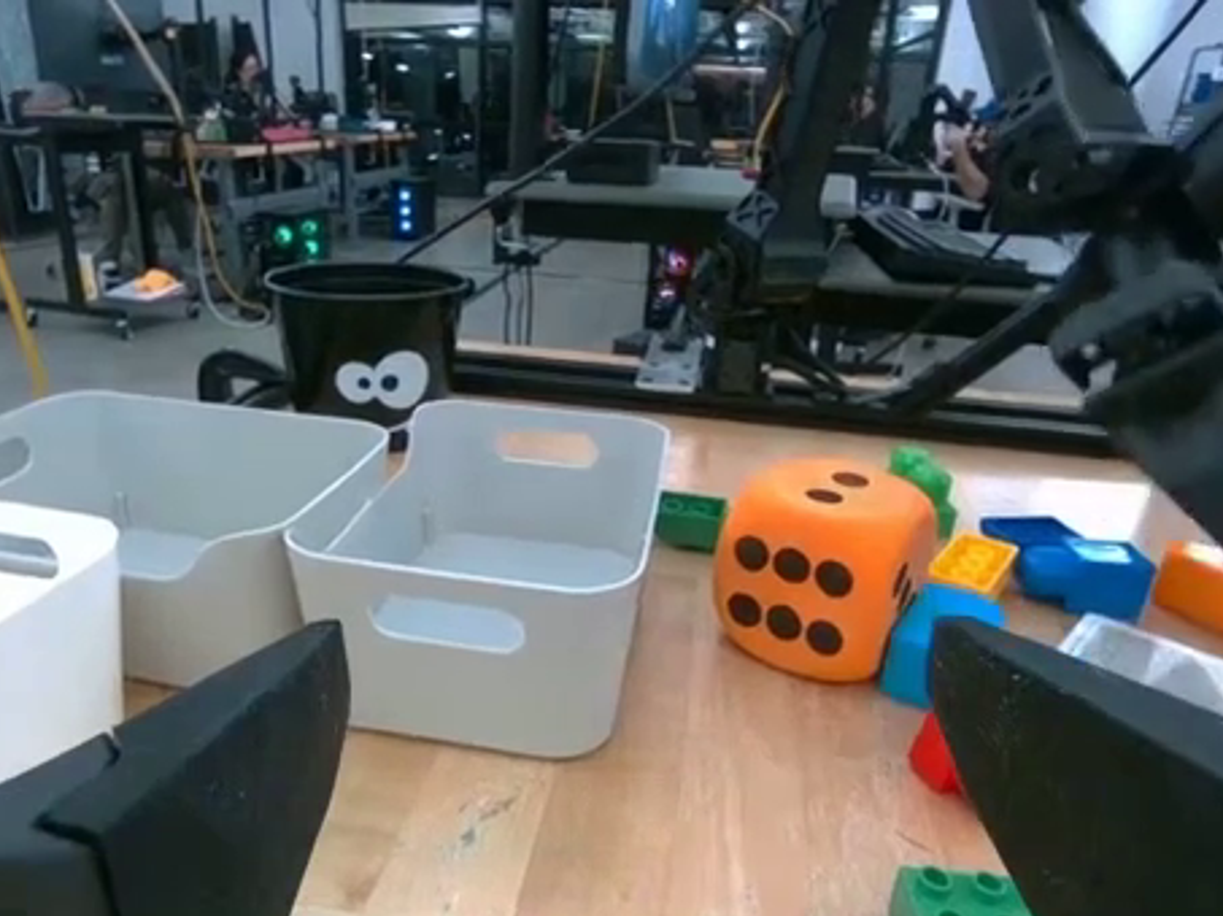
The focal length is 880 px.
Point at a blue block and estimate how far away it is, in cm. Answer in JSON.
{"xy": [1094, 576], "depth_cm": 45.2}
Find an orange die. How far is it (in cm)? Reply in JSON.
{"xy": [824, 552], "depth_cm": 37.6}
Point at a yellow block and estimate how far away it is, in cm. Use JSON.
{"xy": [973, 563], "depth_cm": 44.3}
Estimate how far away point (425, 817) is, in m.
0.316
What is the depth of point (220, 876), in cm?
7.5
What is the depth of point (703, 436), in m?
0.688
